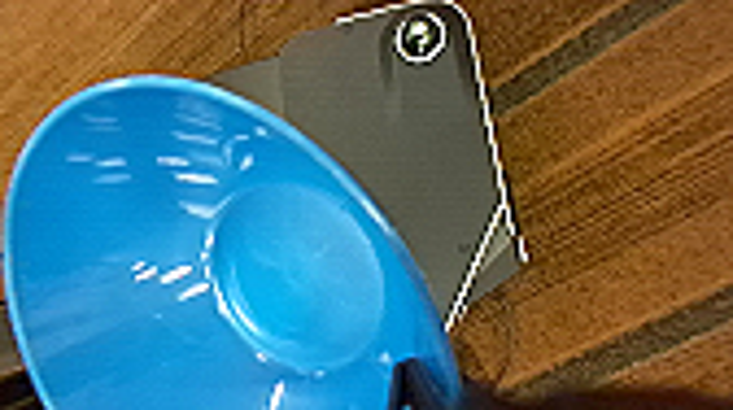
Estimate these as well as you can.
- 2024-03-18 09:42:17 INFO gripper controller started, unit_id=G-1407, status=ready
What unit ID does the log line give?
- G-1407
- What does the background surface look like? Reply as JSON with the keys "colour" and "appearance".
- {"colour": "brown", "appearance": "wood-like with darker stripes"}
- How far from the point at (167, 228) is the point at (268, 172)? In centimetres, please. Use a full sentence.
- From the point at (268, 172) to the point at (167, 228) it is 5.9 centimetres.
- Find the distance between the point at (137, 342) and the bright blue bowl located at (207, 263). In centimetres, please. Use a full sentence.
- Measured in 3D, the distance from the point at (137, 342) to the bright blue bowl located at (207, 263) is 4.4 centimetres.
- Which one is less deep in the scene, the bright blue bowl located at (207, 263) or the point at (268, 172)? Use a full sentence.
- Of the two, the bright blue bowl located at (207, 263) and the point at (268, 172), the one nearest the camera is the point at (268, 172).
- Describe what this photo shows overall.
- A shiny, round container with an open top fills much of the left side of the view, tilted so its inside is visible. Behind it is a flat grey object with a pale edge and a round mark near one corner. Both are seen against a brown, wood-like background with darker stripes.
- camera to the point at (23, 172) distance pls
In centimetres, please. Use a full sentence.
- In camera coordinates, the point at (23, 172) has a depth of 14.3 centimetres.
